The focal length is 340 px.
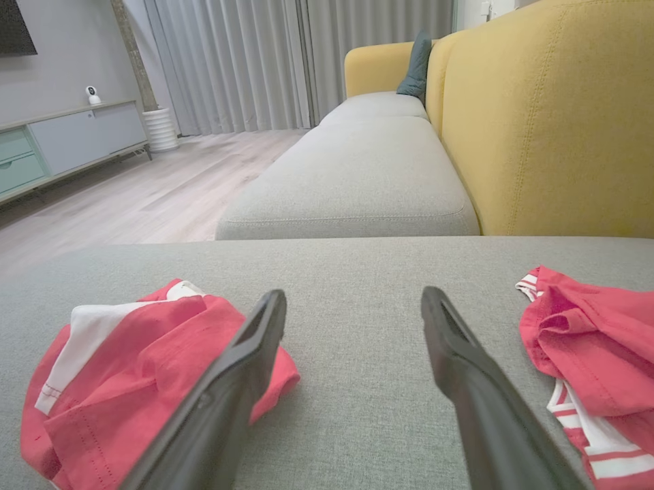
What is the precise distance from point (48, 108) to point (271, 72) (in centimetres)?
200.5

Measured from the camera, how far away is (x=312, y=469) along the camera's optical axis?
209mm

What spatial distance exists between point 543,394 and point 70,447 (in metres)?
0.309

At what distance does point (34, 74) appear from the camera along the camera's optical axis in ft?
8.249

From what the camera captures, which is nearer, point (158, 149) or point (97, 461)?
point (97, 461)

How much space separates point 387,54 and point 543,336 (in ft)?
9.071

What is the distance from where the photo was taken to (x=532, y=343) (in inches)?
9.80

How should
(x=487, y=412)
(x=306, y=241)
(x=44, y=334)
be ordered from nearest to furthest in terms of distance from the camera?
(x=487, y=412)
(x=44, y=334)
(x=306, y=241)

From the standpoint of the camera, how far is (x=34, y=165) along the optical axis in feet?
7.122

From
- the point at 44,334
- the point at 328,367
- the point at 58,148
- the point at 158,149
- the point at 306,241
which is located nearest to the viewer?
the point at 328,367

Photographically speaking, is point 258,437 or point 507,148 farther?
point 507,148

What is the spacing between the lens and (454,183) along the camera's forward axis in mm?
760

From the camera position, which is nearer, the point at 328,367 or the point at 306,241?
the point at 328,367

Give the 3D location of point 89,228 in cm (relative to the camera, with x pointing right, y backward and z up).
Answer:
(-122.7, -180.0, 8.4)

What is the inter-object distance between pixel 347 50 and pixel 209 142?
1.692m

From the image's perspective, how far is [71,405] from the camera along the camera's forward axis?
9.05 inches

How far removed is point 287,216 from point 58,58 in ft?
10.188

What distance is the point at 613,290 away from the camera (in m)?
0.264

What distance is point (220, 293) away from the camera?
1.288 ft

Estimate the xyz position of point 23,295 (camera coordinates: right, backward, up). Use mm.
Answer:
(-423, -475, -71)

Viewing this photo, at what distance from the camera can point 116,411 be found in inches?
8.22

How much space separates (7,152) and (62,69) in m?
1.100

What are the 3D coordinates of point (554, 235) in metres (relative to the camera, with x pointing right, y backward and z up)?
(0.390, -0.548, 0.018)
